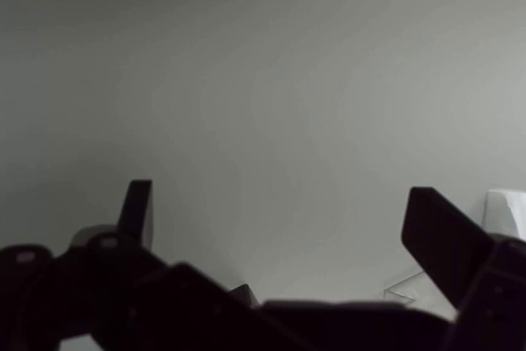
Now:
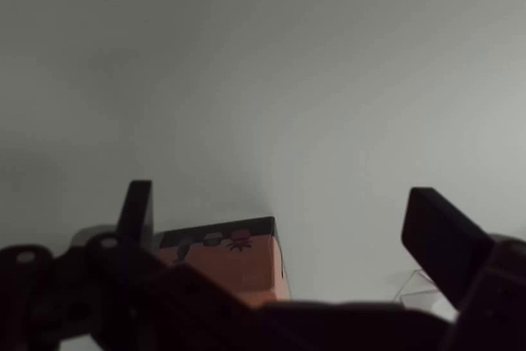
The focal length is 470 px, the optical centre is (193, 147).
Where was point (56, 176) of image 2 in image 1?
hidden
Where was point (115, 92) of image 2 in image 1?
[68, 221]
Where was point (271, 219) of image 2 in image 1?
[246, 288]
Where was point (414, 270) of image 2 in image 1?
[386, 290]
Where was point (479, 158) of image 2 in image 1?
[401, 178]
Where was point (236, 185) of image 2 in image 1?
[204, 268]
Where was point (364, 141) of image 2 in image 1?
[302, 194]
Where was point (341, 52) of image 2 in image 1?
[255, 127]
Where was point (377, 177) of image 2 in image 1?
[324, 221]
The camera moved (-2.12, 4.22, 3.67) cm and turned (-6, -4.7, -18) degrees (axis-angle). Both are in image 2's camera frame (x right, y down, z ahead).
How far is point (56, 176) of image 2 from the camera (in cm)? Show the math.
Match in image 1: hidden, so can't triangulate
Depth: about 49.8 cm
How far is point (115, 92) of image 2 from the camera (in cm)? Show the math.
Match in image 1: (68, 221)
Lens distortion: small
Corrected for the turn = (68, 221) rotated by (6, 4.7, 18) degrees = (100, 136)
Shift in y = 136 - 92 = 44 px
Pixels from centre = 136 - 147 = -11 px
Depth = (focal length * move down - pixels from centre * move ahead) / shift = (470 * 4.22 - (-11) * 3.67) / 44 = (1983.4 - (-40.37)) / 44 = 2023.77 / 44 = 46.0 cm
